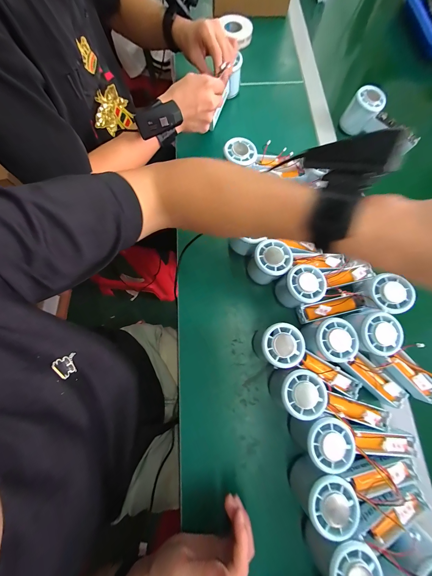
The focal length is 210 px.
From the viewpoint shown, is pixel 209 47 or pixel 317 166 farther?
pixel 209 47

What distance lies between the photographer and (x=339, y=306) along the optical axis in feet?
1.06

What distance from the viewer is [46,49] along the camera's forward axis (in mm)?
284

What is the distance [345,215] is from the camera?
0.16 meters

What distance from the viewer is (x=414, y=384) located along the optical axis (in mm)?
300

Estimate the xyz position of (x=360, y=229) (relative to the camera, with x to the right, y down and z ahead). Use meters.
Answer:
(0.110, -0.045, 0.164)

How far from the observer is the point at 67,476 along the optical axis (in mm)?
211

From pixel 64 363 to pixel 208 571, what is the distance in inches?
9.74

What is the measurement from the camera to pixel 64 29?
30.1 centimetres

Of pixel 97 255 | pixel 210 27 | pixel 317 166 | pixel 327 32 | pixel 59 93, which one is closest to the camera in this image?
pixel 317 166

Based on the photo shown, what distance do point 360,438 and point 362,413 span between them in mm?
30

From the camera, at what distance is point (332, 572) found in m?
0.22

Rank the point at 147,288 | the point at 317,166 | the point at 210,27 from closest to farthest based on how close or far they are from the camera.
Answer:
the point at 317,166
the point at 210,27
the point at 147,288

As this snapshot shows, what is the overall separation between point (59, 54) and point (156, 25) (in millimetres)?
284

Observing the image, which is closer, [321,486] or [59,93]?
[321,486]

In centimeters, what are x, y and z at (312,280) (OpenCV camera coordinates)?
(13.8, -1.1, 30.7)

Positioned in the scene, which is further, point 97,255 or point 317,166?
point 97,255

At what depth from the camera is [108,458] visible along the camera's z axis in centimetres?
30.4

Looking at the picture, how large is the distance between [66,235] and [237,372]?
0.28 m

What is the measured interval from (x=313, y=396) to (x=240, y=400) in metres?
0.11

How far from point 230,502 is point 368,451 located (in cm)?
18.4

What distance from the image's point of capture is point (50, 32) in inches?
11.11

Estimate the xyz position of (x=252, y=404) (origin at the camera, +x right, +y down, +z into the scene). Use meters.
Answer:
(0.054, 0.173, 0.318)
